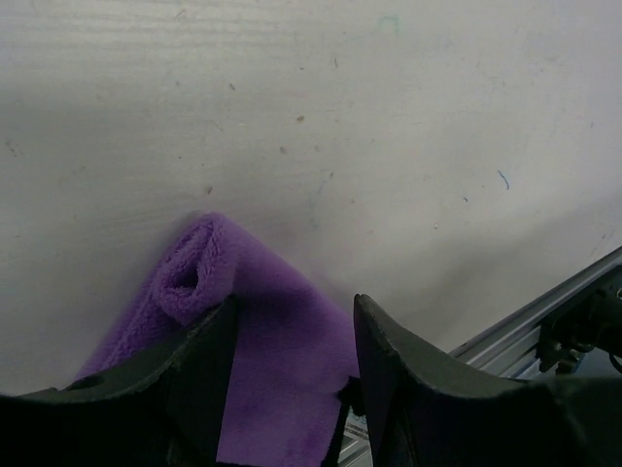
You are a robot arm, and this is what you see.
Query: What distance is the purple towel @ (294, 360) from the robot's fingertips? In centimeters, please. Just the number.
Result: 5.1
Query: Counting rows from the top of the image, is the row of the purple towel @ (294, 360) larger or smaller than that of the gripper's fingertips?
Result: larger
